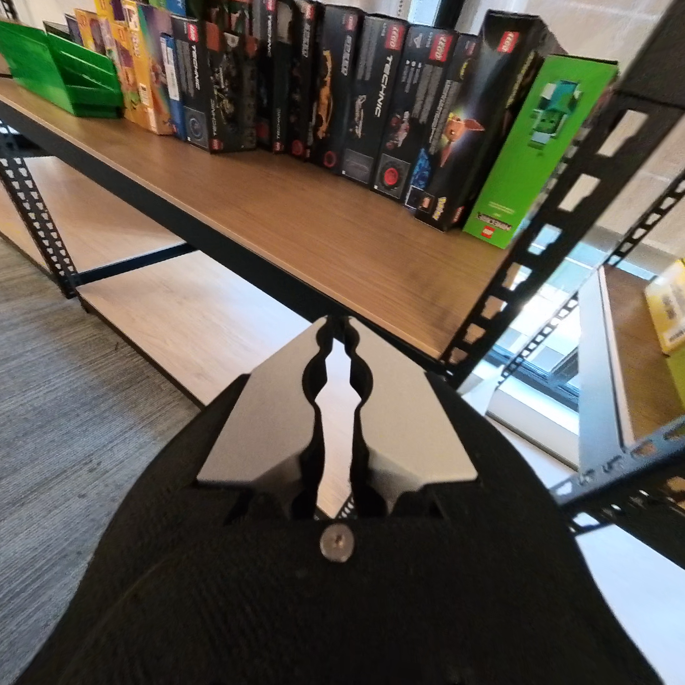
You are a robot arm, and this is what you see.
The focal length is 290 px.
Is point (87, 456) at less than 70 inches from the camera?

Yes.

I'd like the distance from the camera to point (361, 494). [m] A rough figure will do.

0.44 meters.

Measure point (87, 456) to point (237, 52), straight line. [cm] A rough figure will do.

99 centimeters.

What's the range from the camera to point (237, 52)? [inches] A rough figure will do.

22 inches.

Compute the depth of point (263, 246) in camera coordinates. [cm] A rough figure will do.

38 centimeters.

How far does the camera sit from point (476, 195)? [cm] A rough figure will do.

55 centimeters.

